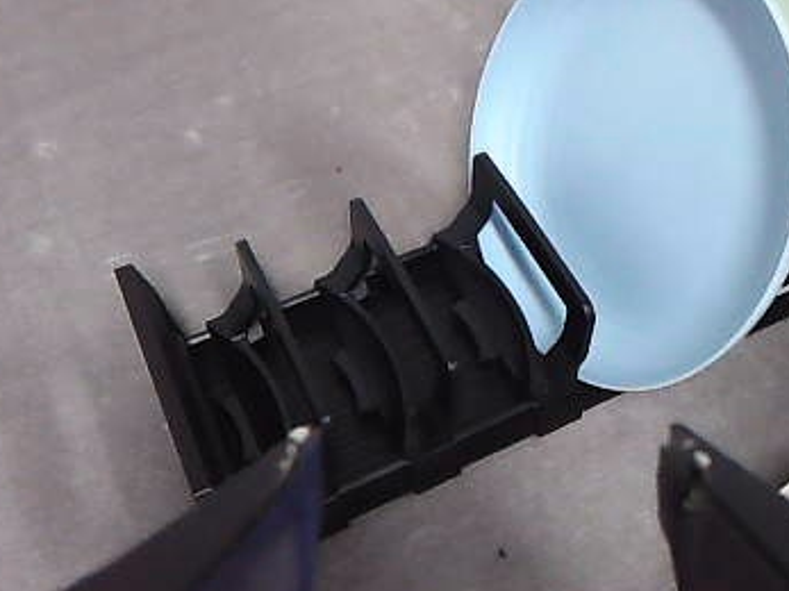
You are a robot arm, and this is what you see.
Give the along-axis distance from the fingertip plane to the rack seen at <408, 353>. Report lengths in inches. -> 12.8in
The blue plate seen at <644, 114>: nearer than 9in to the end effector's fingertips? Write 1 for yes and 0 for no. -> 0
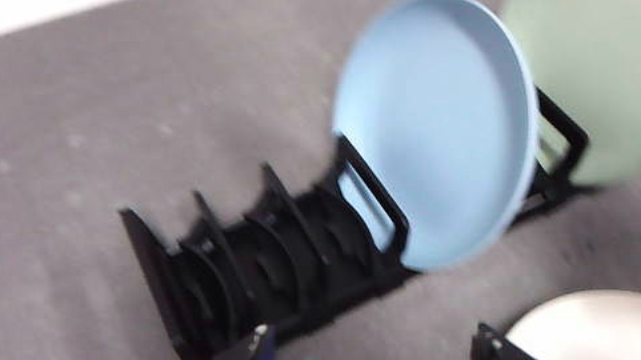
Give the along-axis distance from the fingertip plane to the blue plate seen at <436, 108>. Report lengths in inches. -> 13.6in
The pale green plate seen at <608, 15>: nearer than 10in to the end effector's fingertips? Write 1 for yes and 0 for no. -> 0
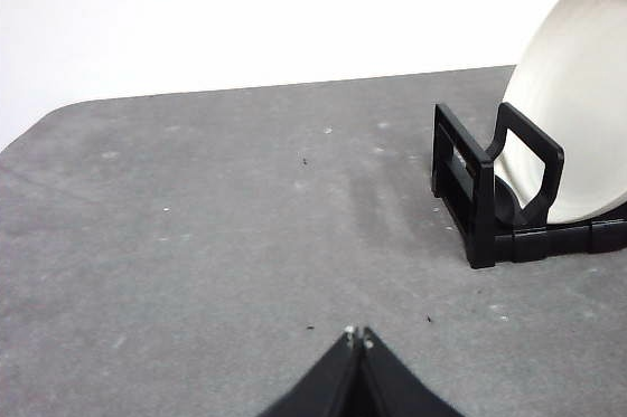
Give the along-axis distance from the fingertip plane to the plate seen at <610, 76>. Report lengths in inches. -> 10.9in
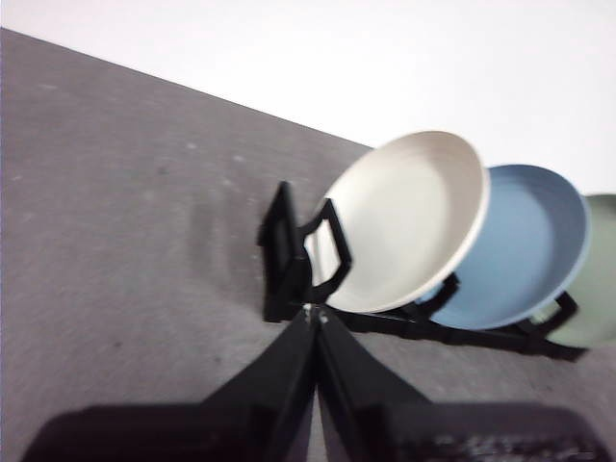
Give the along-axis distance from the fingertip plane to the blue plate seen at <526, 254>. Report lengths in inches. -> 11.7in
